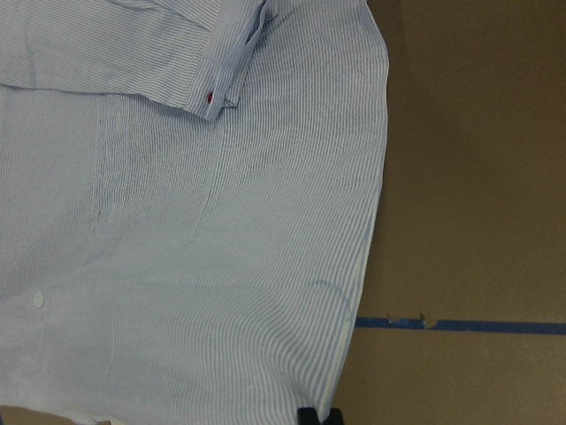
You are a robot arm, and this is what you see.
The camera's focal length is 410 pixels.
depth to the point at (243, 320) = 26 cm.
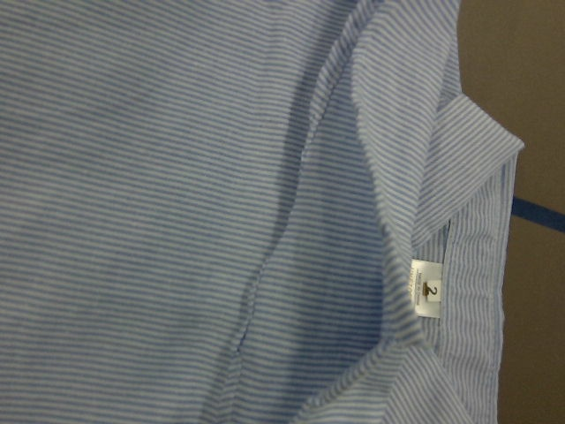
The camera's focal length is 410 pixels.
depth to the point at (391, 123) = 18 cm.
